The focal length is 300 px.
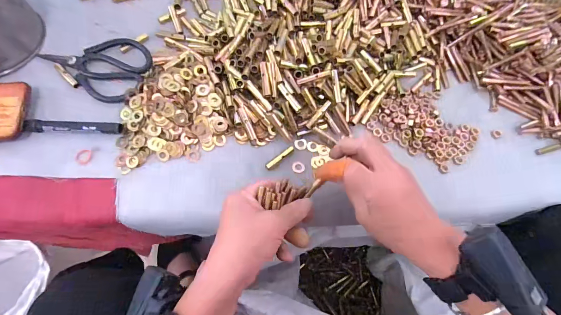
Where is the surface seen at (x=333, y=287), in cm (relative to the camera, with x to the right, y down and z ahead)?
(10.5, 25.7, 59.8)

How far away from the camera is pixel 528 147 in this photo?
41.0 cm

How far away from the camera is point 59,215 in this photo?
1.211 ft

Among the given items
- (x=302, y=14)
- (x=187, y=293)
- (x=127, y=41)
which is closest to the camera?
(x=187, y=293)

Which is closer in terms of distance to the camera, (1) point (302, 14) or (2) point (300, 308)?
(2) point (300, 308)

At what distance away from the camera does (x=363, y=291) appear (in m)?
0.588

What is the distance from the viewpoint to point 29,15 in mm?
403

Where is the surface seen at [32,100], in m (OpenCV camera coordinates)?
(-0.312, -0.071, 0.381)

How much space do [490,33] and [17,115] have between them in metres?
0.623

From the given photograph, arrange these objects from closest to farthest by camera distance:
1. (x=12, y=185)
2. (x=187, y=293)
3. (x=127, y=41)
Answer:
(x=187, y=293) < (x=12, y=185) < (x=127, y=41)

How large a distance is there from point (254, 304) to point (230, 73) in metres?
0.293

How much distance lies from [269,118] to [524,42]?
0.352 m

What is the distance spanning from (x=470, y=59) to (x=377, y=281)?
0.416 meters

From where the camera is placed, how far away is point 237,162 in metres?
0.383

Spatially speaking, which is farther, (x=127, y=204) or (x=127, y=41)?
(x=127, y=41)

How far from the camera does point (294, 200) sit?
33.4 cm

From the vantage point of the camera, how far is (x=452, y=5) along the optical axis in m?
0.430

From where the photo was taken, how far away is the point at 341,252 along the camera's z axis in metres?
0.613

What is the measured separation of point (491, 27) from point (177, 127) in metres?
0.448

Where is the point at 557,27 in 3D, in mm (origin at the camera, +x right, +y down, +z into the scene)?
(403, -189, 442)

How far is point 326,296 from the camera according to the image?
23.36 inches

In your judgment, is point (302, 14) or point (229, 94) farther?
point (302, 14)

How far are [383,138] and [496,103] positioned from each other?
0.582 feet
